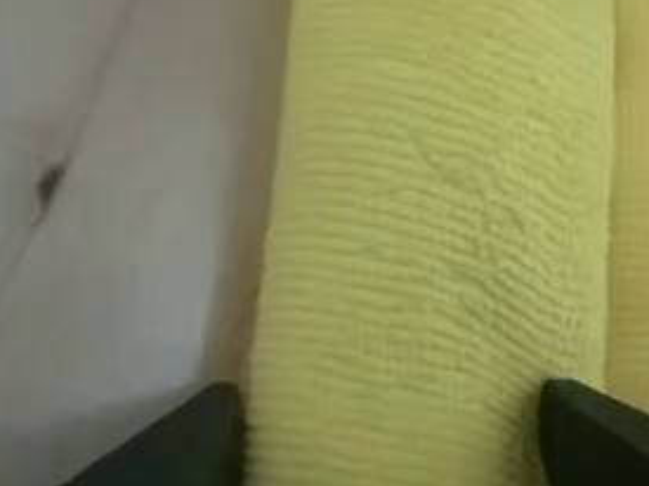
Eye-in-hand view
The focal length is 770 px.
3D distance between the point at <331, 204> and the point at <492, 46>: 3 cm.
range to the point at <534, 322>: 11 cm.
the point at <95, 350> camera depth: 9 cm.
the point at <364, 83> depth from viewpoint: 11 cm.
viewer distance to the point at <331, 204>: 10 cm.
the point at <364, 83> to the point at <369, 307> straight line: 3 cm.
